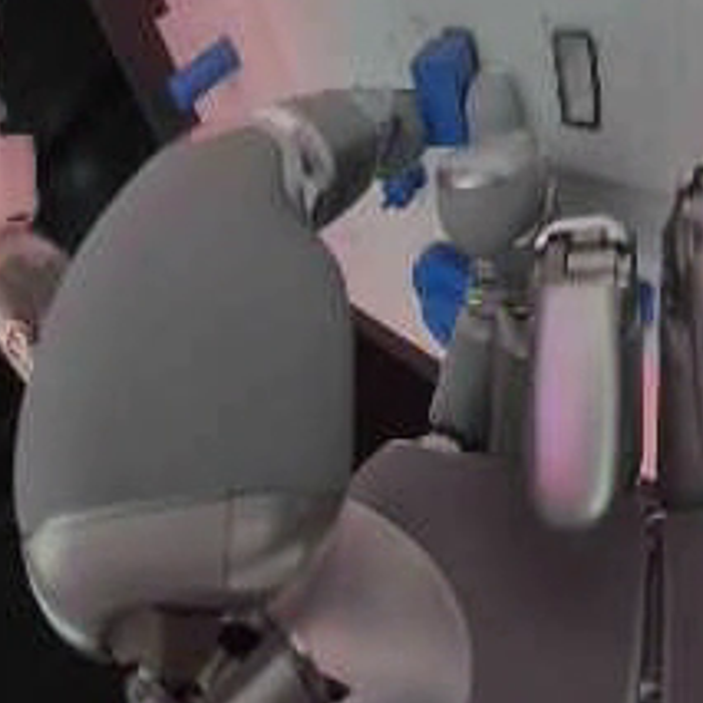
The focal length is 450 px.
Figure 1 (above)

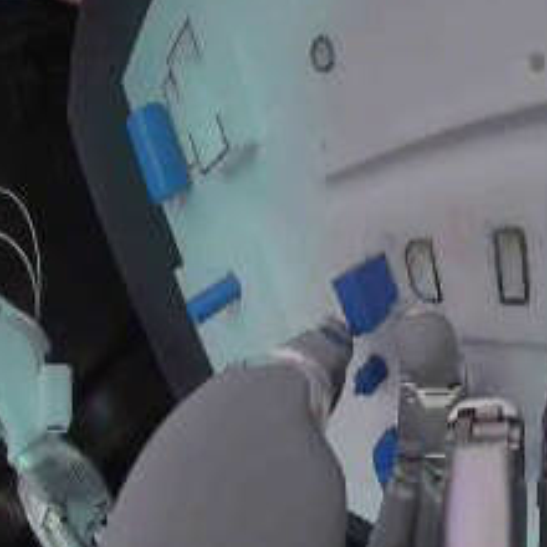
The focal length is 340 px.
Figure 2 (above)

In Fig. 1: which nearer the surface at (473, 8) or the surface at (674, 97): The surface at (674, 97).
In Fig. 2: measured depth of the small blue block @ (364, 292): 0.13 m.
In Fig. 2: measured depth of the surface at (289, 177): 0.19 m.
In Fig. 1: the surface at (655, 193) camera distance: 0.11 m.
